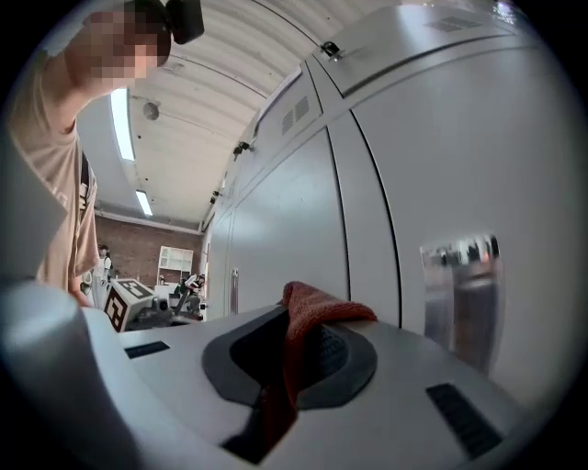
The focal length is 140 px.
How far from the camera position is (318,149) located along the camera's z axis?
13.3 centimetres

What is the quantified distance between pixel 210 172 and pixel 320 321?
9.411ft

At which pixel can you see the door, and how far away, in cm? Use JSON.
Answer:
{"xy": [404, 183], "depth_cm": 6.9}

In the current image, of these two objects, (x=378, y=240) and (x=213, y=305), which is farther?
(x=213, y=305)

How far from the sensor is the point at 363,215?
0.289 ft

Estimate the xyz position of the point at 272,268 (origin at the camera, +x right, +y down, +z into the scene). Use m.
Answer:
(-0.026, 0.038, 0.155)

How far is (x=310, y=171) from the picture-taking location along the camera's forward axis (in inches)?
5.35

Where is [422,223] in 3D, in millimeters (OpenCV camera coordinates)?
(70, -7, 60)

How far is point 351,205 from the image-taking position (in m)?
0.10

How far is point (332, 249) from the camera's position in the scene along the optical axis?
10.2cm

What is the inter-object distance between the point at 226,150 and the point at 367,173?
235.2 cm

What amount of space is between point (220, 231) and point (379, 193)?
1.389ft

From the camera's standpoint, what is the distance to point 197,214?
11.851 feet

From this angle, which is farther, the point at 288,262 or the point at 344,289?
the point at 288,262

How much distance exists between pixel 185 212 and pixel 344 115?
15.252 feet

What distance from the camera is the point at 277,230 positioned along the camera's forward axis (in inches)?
6.37

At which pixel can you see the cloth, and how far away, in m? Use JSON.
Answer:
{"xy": [311, 307], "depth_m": 0.085}

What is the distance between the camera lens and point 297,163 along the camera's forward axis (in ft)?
0.51

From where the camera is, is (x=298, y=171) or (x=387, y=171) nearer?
(x=387, y=171)
